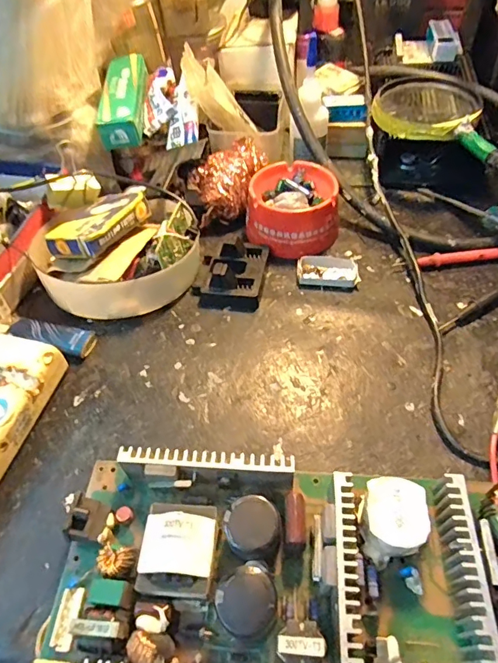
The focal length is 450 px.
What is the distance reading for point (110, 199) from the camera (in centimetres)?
40.4

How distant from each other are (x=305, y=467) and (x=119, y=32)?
479 mm

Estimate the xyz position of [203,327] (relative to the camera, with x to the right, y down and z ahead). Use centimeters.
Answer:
(-3.6, -0.3, 35.9)

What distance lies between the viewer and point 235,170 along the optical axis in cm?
41.9

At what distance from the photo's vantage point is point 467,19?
519 mm

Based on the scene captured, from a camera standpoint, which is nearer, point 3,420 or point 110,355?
point 3,420

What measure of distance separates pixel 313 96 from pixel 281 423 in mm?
314

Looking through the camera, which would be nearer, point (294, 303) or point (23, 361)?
point (23, 361)

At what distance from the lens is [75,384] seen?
12.97 inches

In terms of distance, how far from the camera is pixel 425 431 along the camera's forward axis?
30.0 cm

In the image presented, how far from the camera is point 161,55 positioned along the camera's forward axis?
0.515 metres

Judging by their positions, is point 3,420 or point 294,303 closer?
point 3,420

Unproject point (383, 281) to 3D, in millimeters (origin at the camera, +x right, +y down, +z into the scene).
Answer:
(115, -43, 389)

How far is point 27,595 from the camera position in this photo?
0.814 feet

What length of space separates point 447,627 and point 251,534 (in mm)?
107

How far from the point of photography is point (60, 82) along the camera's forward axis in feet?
1.314

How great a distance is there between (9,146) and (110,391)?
0.265m

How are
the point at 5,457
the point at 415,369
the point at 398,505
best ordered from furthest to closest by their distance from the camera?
the point at 415,369
the point at 5,457
the point at 398,505

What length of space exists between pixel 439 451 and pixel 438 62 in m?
0.416

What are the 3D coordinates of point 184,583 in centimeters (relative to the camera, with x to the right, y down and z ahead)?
(-3.2, 12.3, 22.1)

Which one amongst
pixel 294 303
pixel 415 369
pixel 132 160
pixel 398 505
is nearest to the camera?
pixel 398 505

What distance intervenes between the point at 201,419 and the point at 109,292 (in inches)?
4.82

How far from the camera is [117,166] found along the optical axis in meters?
0.480
